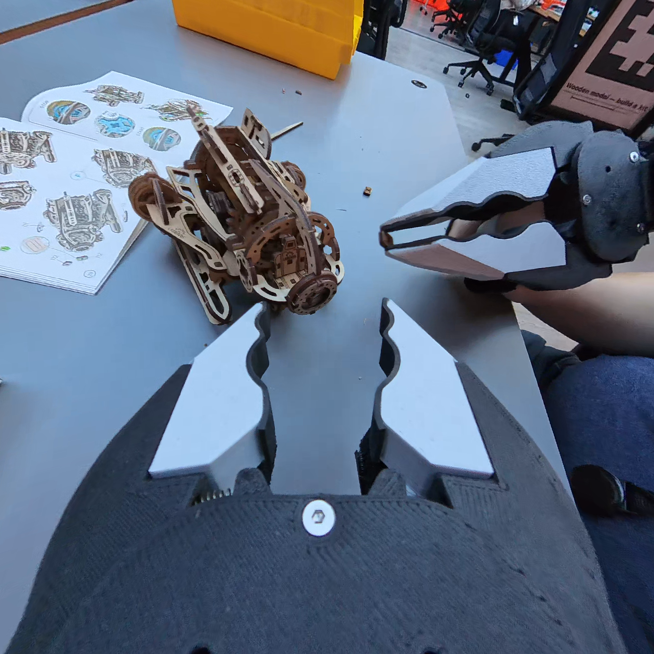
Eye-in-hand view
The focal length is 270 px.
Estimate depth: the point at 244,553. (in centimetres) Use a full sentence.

The point at 244,553 sits 4.6 cm from the camera.

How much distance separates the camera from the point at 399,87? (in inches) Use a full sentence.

The distance between the lens and the point at 399,87 is 20.9 in.

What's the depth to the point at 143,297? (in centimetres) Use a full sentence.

The estimated depth of the point at 143,297 from the camera is 18.2 cm.

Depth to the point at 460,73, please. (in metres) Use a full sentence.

The range from the camera to the point at 460,73 is 3.726 m.

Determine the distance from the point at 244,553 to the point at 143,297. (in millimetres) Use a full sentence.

A string stretched from the point at 244,553 to the point at 143,297 would measure 183 mm.

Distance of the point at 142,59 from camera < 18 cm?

no

